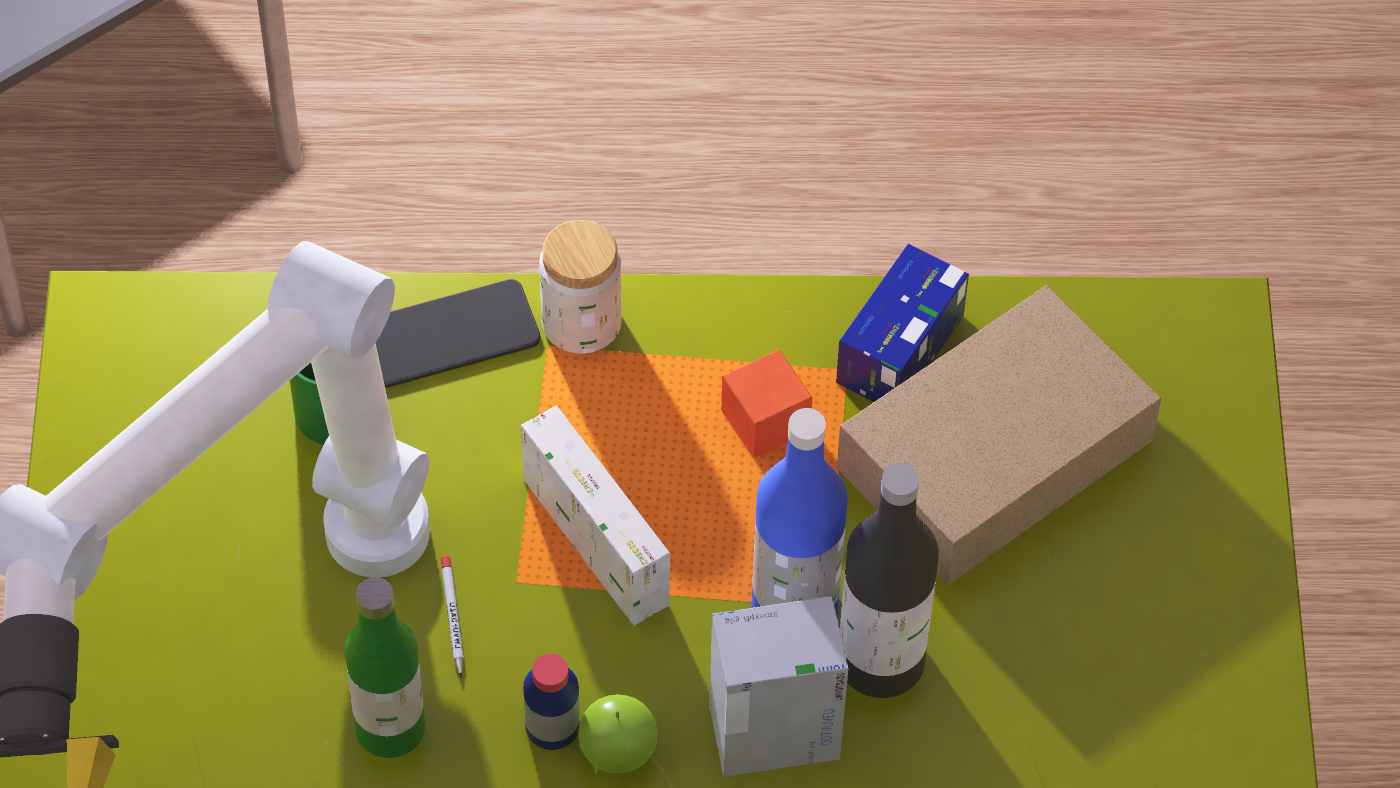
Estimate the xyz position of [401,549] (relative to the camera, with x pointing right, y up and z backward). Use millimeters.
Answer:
(-260, -135, -3372)

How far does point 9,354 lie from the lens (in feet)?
14.501

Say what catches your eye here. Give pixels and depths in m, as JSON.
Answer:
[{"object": "box", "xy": [777, 686], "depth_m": 3.173}]

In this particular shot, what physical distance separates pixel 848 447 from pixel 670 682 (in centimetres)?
26.5

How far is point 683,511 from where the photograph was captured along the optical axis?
11.273 feet

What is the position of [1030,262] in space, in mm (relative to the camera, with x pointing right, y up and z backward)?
(384, 153, -4506)

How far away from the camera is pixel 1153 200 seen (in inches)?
179.37

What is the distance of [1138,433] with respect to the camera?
3.445 meters

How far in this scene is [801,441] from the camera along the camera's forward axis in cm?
312.8

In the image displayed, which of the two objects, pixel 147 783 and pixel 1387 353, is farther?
pixel 1387 353

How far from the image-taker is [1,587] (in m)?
4.256

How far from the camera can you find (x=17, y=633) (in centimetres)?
297.5

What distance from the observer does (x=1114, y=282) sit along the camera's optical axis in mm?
3574

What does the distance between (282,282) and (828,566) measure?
0.545 meters

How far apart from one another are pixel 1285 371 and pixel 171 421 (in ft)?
5.819

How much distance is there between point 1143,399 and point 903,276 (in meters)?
0.246

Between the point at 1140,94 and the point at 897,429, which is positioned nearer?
the point at 897,429

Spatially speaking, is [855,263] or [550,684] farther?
[855,263]
